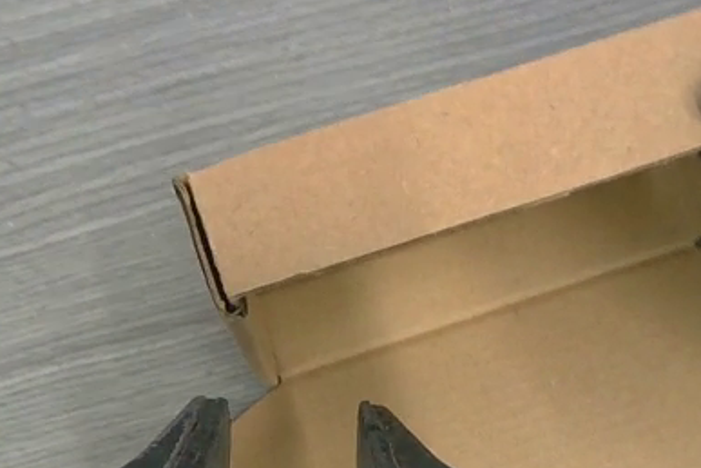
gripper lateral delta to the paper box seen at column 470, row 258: right by 49 mm
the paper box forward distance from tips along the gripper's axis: 61 mm
